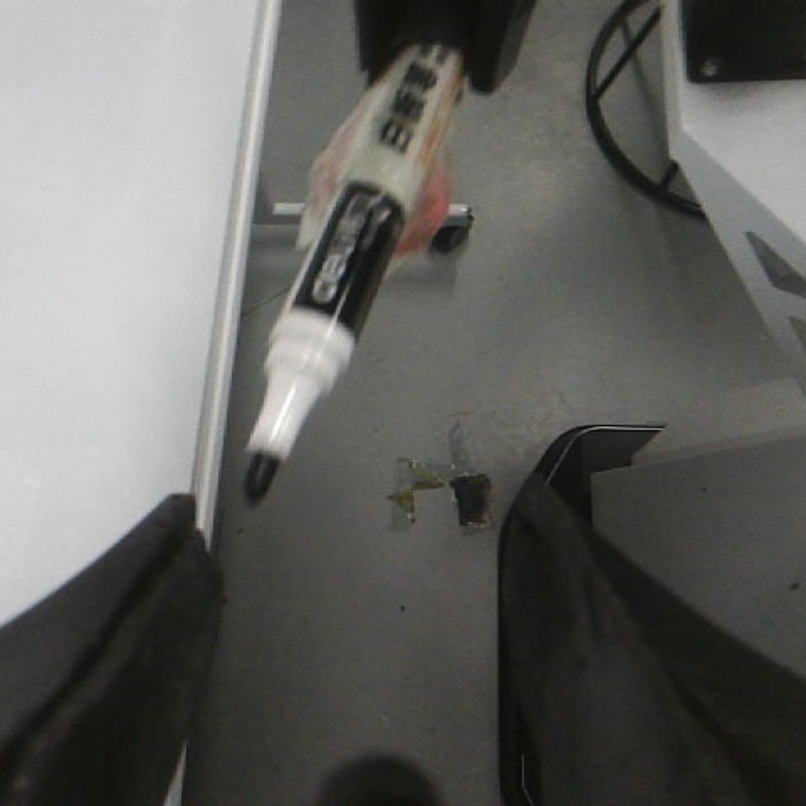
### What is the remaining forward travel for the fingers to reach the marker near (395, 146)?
0.063 m

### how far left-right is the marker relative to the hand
Right by 0.007 m

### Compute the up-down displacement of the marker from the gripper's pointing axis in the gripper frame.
Up by 0.056 m

